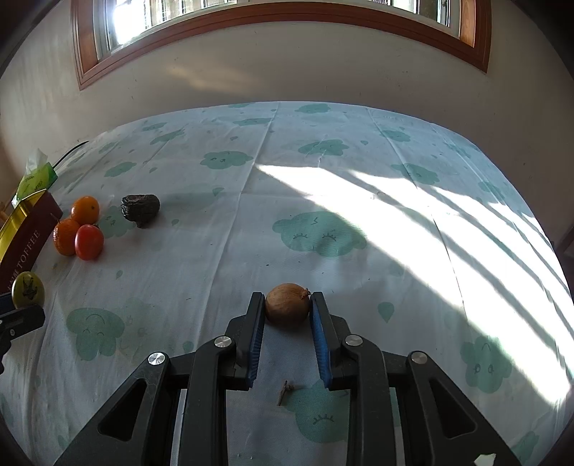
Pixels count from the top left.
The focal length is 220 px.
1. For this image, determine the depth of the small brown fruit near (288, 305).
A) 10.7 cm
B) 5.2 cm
A
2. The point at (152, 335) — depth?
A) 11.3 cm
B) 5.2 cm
A
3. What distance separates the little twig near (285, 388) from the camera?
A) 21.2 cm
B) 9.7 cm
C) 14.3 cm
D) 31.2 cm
B
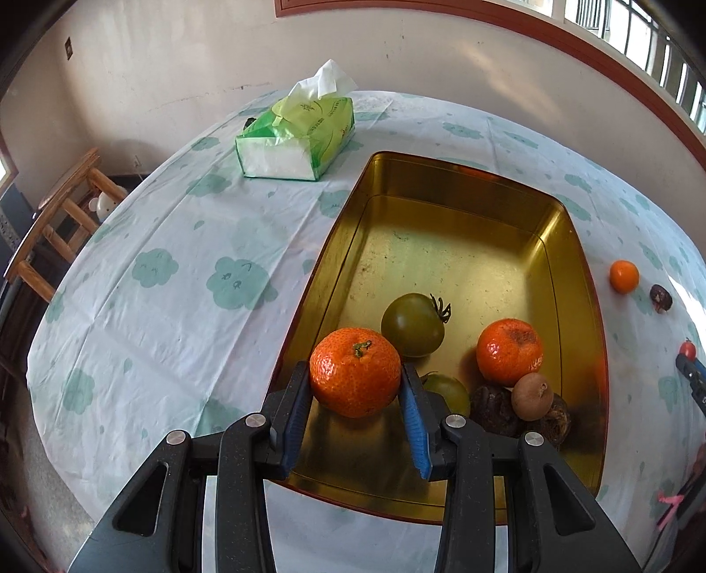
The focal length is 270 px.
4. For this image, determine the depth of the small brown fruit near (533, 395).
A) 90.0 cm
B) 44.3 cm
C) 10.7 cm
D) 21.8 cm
C
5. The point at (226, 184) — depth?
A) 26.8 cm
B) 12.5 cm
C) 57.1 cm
A
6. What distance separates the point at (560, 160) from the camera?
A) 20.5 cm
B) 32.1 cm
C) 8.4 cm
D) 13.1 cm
B
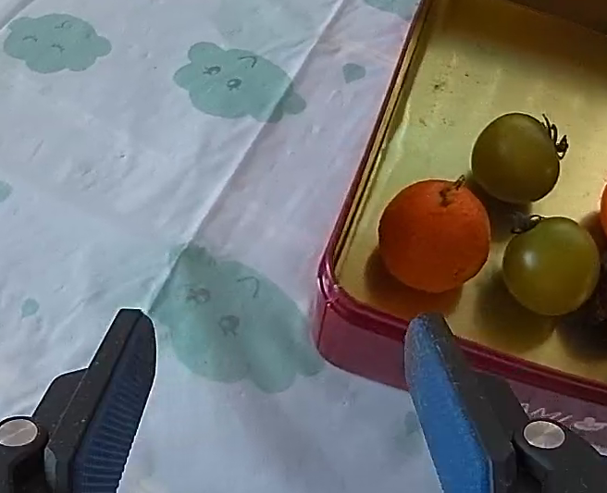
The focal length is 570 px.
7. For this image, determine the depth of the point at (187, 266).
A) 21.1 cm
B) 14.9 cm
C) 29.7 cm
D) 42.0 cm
A
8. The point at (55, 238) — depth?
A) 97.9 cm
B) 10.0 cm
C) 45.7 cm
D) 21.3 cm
D
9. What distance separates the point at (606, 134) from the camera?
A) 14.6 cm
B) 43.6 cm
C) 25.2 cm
C
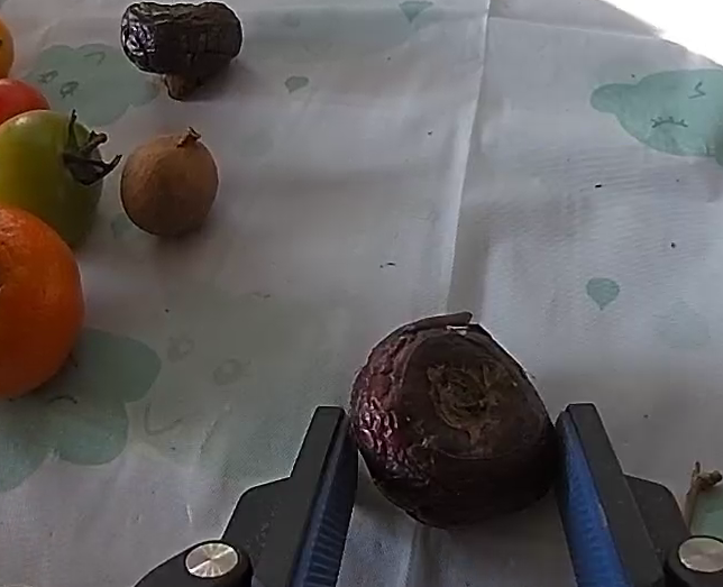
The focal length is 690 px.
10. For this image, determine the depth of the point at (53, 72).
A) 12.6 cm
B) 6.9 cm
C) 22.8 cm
C
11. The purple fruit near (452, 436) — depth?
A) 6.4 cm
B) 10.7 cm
B
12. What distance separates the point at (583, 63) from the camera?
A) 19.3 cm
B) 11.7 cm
A
